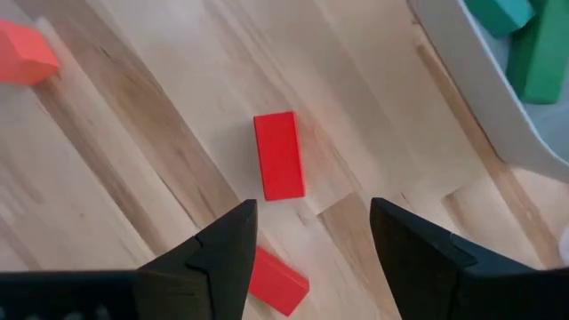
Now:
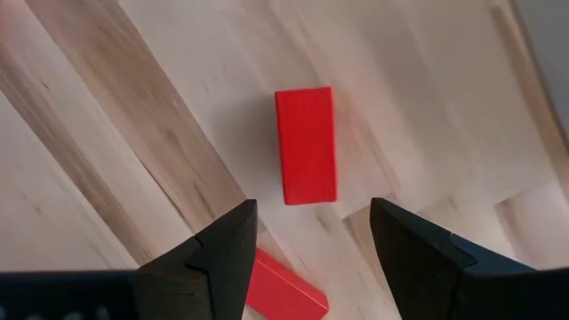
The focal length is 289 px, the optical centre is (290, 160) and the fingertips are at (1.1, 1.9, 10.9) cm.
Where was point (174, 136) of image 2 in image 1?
[182, 154]
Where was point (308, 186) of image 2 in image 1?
[282, 185]
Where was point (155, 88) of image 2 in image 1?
[167, 118]
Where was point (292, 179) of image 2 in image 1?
[269, 180]
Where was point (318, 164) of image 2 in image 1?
[288, 167]
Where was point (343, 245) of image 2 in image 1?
[320, 237]
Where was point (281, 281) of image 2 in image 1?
[272, 268]
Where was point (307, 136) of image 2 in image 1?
[278, 147]
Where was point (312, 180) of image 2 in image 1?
[284, 180]
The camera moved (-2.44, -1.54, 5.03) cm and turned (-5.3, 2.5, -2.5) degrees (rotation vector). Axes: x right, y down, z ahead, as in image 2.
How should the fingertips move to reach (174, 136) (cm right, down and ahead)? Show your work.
Same point in image 1: (182, 154)
Lens distortion: small
Corrected for the turn = (182, 154) rotated by (5.3, -2.5, 2.5) degrees = (168, 122)
Parallax in y = 122 - 136 = -14 px
Pixels from centre = 122 - 160 = -38 px
Depth = (focal length × move down - pixels from centre × move ahead) / parallax = (289 × (-1.54) - (-38) × 5.03) / (-14) = (-445.06 - (-191.14)) / (-14) = -253.92 / (-14) = 18.1 cm
Right of the camera = (x - centre x) × depth / focal length = (174 - 290) × 18.1 / 289 = -7.3 cm
Down from the camera = (y - centre y) × depth / focal length = (136 - 160) × 18.1 / 289 = -1.5 cm
From the fingertips = (right, down, depth) - fingertips = (-7.3, -1.5, 18.1) - (1.1, 1.9, 10.9) = (-8.4, -3.4, 7.2) cm
Between the fingers? no
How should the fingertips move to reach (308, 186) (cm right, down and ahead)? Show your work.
Same point in image 1: (282, 185)
Lens distortion: small
Corrected for the turn = (282, 185) rotated by (5.3, -2.5, 2.5) degrees = (269, 158)
Parallax in x = 269 - 308 = -39 px
Pixels from centre = 269 - 290 = -21 px
Depth = (focal length × move right - pixels from centre × move ahead) / parallax = (289 × (-2.44) - (-21) × 5.03) / (-39) = (-705.16 - (-105.63)) / (-39) = -599.53 / (-39) = 15.4 cm
Right of the camera = (x - centre x) × depth / focal length = (308 - 290) × 15.4 / 289 = 1.0 cm
Down from the camera = (y - centre y) × depth / focal length = (186 - 160) × 15.4 / 289 = 1.4 cm
From the fingertips = (right, down, depth) - fingertips = (1.0, 1.4, 15.4) - (1.1, 1.9, 10.9) = (-0.1, -0.5, 4.5) cm
Between the fingers? no
